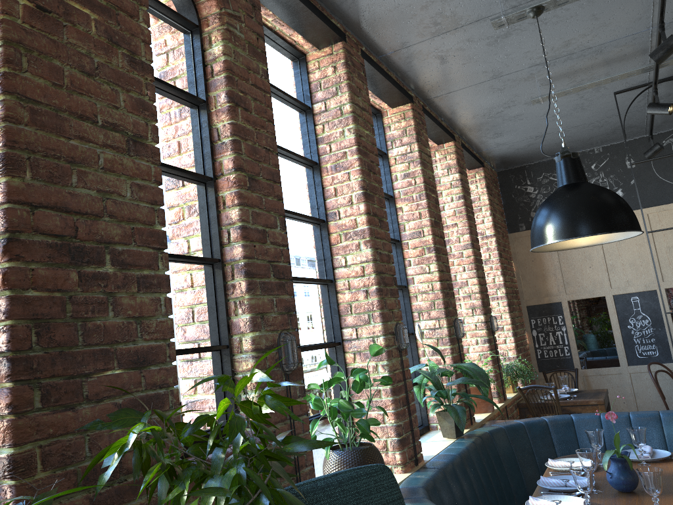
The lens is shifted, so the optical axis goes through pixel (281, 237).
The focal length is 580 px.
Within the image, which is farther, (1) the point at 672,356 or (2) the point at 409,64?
(1) the point at 672,356

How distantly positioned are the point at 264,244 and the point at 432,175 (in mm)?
2655

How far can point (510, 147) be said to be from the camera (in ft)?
20.5

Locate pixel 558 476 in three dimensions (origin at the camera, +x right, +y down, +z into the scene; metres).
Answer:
(1.46, 1.26, 3.05)

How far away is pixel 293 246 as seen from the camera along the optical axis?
2979mm

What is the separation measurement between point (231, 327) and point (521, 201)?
5832 millimetres

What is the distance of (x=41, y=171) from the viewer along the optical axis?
139 centimetres

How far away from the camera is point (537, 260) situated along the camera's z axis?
680 centimetres

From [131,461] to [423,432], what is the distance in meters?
2.94

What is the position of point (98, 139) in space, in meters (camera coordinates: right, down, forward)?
(-0.49, -0.26, 1.56)

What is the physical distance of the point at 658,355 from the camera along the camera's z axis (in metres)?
6.10

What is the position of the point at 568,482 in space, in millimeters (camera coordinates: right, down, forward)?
(1443, 1229, 2903)

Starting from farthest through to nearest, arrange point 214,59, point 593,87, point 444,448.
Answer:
point 593,87 > point 444,448 > point 214,59

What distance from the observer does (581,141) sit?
20.7 ft

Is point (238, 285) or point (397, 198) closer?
point (238, 285)

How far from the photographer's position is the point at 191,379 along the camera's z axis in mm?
1912

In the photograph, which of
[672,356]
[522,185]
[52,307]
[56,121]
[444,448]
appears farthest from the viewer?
[522,185]

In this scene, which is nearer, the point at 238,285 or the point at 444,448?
the point at 238,285

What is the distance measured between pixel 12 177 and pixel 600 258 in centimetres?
663

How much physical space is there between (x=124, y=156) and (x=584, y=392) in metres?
5.60

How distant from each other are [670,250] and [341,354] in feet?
15.9

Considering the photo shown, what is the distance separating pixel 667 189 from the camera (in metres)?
6.22

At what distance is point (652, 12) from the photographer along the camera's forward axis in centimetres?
368
